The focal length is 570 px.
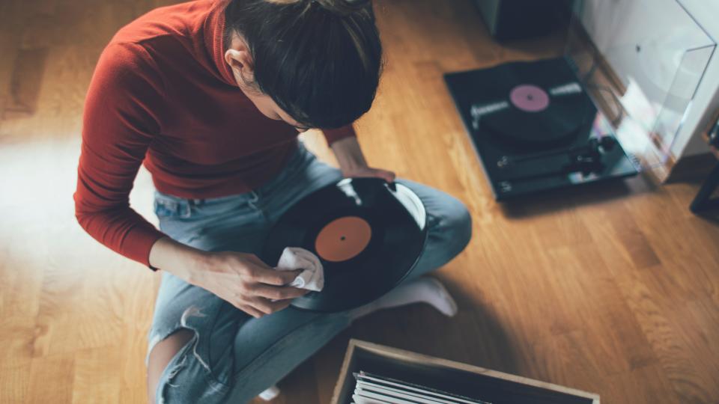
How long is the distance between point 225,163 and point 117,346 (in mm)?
518

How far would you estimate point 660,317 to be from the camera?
1.19 meters

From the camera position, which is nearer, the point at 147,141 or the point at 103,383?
the point at 147,141

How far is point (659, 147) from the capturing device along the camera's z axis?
1.41 metres

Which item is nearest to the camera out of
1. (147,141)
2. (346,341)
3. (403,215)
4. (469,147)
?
(147,141)

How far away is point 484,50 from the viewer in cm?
176

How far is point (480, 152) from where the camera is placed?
1441mm

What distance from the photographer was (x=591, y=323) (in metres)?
1.20

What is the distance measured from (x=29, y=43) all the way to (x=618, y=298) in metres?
1.87

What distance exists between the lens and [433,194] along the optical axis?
1152mm

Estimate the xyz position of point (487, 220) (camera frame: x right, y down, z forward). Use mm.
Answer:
(310, 45, 1378)

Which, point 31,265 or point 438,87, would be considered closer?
point 31,265

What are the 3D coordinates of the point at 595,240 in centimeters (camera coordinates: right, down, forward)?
(55, 9, 133)

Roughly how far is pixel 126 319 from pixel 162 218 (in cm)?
33

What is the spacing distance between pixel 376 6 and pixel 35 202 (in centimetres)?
113

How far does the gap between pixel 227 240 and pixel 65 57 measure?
115 centimetres

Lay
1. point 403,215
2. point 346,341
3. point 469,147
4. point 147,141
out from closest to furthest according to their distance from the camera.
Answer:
point 147,141 < point 403,215 < point 346,341 < point 469,147

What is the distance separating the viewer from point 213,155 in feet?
3.10

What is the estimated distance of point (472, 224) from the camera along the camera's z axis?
1.27 m

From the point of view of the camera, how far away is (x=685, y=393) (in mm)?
1095

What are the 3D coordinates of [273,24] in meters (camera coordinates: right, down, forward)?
(-0.09, -0.19, 0.62)

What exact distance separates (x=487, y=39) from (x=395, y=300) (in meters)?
0.99

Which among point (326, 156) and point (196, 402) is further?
point (326, 156)
